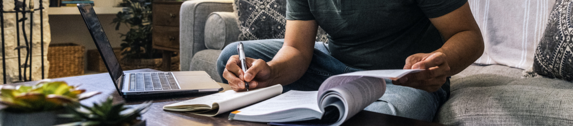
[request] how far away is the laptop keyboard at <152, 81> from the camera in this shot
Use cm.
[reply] 126 centimeters
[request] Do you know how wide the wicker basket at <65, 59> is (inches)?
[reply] 11 inches
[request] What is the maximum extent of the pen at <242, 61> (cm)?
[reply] 13 centimeters
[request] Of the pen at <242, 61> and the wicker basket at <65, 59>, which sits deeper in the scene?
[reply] the wicker basket
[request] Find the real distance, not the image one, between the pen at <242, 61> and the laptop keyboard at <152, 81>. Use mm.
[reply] 235 millimeters
